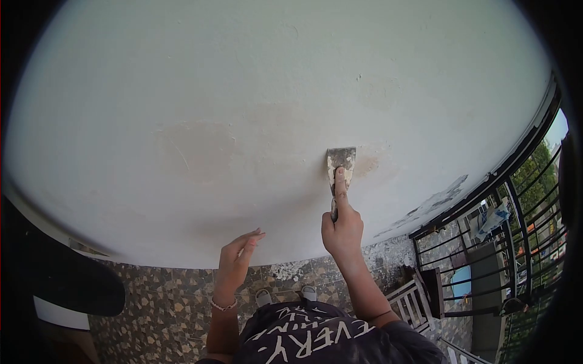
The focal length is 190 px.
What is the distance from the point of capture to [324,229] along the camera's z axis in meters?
0.327

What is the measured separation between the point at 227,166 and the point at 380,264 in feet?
5.586

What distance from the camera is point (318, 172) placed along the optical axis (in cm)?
34.2

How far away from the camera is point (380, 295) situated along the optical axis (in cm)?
32.0

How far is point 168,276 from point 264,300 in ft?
3.177

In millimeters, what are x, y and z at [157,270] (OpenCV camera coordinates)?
(-1337, 902, 1392)

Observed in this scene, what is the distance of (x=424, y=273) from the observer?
101.9 centimetres

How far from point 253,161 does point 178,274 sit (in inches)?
66.98

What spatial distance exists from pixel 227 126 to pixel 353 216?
25.0cm

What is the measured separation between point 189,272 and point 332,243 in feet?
5.390

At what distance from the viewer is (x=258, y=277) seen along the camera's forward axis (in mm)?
1397

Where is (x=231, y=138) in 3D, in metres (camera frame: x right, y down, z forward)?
(-0.077, -0.057, 0.238)

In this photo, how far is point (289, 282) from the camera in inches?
53.94

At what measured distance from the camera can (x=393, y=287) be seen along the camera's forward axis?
1.363 metres

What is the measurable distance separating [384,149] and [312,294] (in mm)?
1388

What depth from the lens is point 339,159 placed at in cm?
29.9

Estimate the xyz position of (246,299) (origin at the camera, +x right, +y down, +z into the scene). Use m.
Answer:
(-0.352, 0.966, 1.281)

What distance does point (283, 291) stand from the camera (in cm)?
133.3
